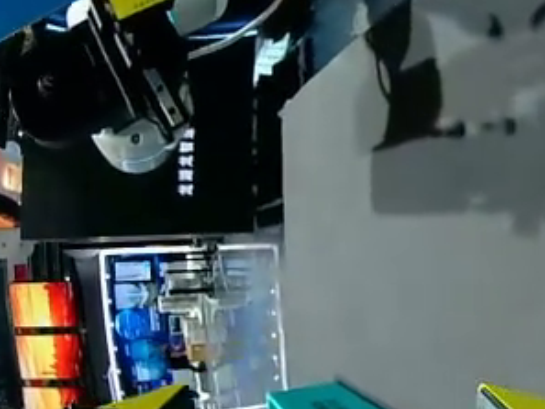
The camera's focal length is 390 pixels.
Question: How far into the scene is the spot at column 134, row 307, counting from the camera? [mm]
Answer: approx. 6230 millimetres

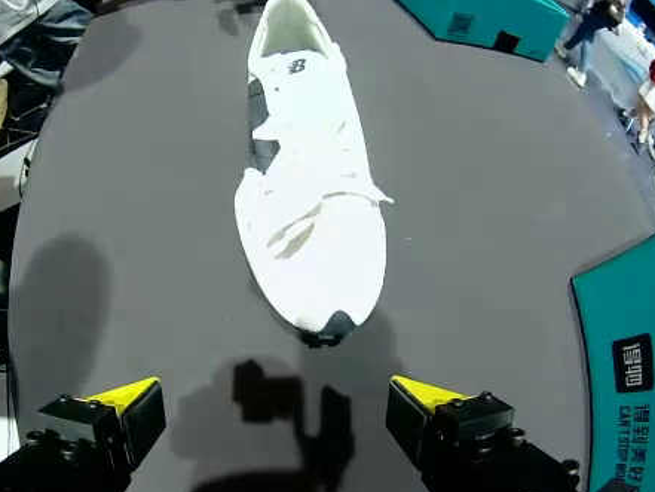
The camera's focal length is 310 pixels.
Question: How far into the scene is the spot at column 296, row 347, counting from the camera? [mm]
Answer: approx. 228 millimetres

